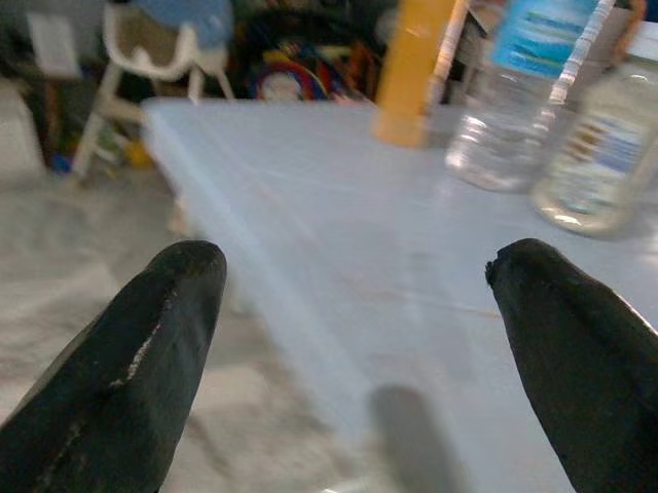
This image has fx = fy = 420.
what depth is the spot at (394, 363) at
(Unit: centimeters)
17.1 centimeters
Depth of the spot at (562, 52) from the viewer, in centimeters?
29.4 centimeters
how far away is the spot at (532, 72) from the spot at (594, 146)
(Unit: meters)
0.071 meters
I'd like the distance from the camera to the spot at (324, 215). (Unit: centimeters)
26.3 centimeters
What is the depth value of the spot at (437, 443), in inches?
5.6 inches
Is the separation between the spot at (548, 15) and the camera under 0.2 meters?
No
